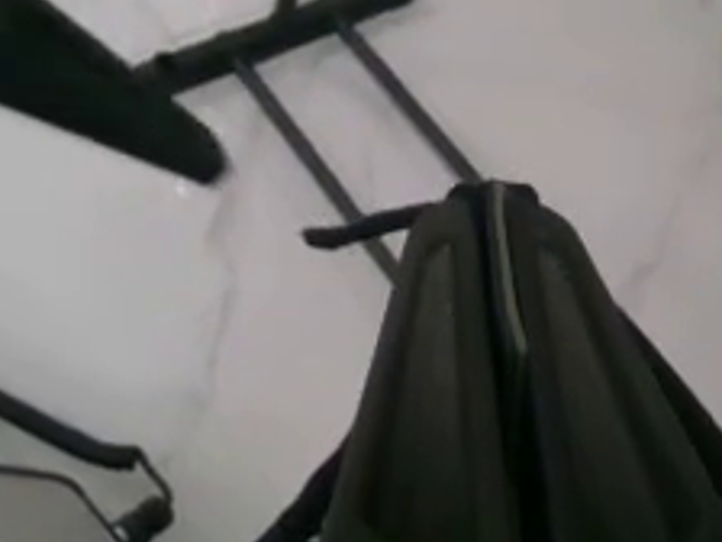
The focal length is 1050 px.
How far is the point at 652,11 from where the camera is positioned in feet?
4.688

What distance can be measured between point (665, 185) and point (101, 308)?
0.699 meters

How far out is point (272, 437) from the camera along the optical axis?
40.48 inches

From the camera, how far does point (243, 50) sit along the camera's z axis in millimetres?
1206

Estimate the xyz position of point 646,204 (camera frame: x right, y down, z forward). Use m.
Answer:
(0.350, -0.083, 1.273)

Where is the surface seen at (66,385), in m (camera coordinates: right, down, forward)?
(-0.283, 0.108, 1.008)

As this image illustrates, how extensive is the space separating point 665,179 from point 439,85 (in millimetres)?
307

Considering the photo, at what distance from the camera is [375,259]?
1.147 m

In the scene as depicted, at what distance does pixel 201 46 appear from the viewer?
118.6 cm

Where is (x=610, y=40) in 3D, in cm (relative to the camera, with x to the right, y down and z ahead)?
(33.4, -31.2, 138.7)

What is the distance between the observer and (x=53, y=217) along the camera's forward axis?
1.084 meters

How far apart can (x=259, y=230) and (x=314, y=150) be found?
0.129 meters

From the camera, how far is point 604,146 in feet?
4.266

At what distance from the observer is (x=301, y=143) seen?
1.188m

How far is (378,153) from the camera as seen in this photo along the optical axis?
3.981 ft
